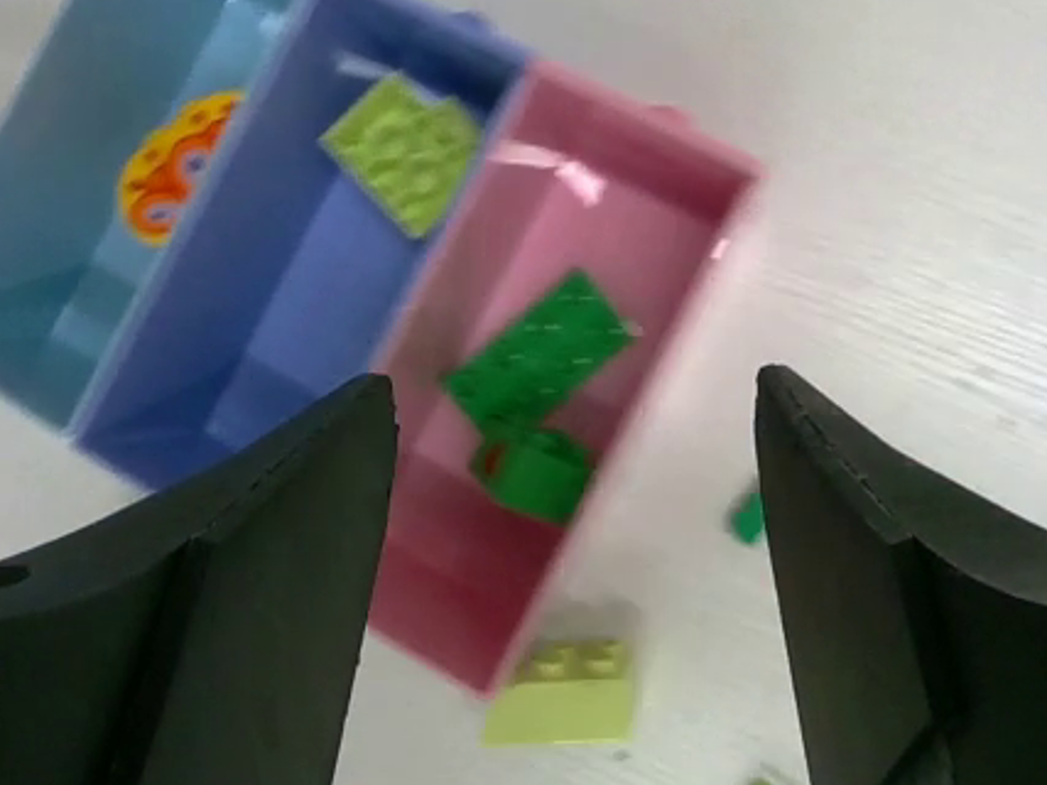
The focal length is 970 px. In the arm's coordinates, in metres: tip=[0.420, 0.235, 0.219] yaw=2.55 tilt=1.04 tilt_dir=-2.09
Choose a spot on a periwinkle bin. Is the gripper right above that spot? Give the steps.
Periwinkle bin: at (285, 280)
Going straight down, the gripper lands at: (648, 404)
Offset right in the image ≈ -0.139 m
Offset up in the image ≈ 0.049 m
Image right, in the arm's axes = (cos(yaw), sin(yaw)) = (cos(2.55), sin(2.55)) = (-0.830, 0.558)
Image up, in the arm's axes = (-sin(yaw), cos(yaw)) = (-0.558, -0.830)
Move = offset right · image right + offset up · image up = -0.139 · (-0.830, 0.558) + 0.049 · (-0.558, -0.830) = (0.088, -0.118) m
New position = tip + move = (0.420, 0.235) + (0.088, -0.118) = (0.508, 0.117) m
Distance to move = √(0.088² + (-0.118)²) = 0.147 m
Lined up (within 0.02 m)? 0.147 ≥ 0.02, so no
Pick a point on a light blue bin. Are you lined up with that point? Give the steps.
Light blue bin: at (175, 13)
Going straight down, the gripper lands at: (648, 404)
Offset right in the image ≈ -0.173 m
Offset up in the image ≈ 0.144 m
Image right, in the arm's axes = (cos(yaw), sin(yaw)) = (cos(2.55), sin(2.55)) = (-0.830, 0.558)
Image up, in the arm's axes = (-sin(yaw), cos(yaw)) = (-0.558, -0.830)
Move = offset right · image right + offset up · image up = -0.173 · (-0.830, 0.558) + 0.144 · (-0.558, -0.830) = (0.063, -0.216) m
New position = tip + move = (0.420, 0.235) + (0.063, -0.216) = (0.483, 0.019) m
Distance to move = √(0.063² + (-0.216)²) = 0.225 m
Lined up (within 0.02 m)? 0.225 ≥ 0.02, so no
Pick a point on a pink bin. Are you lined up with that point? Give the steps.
Pink bin: at (606, 185)
Going straight down, the gripper lands at: (648, 404)
Offset right in the image ≈ -0.019 m
Offset up in the image ≈ 0.079 m
Image right, in the arm's axes = (cos(yaw), sin(yaw)) = (cos(2.55), sin(2.55)) = (-0.830, 0.558)
Image up, in the arm's axes = (-sin(yaw), cos(yaw)) = (-0.558, -0.830)
Move = offset right · image right + offset up · image up = -0.019 · (-0.830, 0.558) + 0.079 · (-0.558, -0.830) = (-0.028, -0.076) m
New position = tip + move = (0.420, 0.235) + (-0.028, -0.076) = (0.392, 0.159) m
Distance to move = √((-0.028)² + (-0.076)²) = 0.081 m
Lined up (within 0.02 m)? 0.081 ≥ 0.02, so no
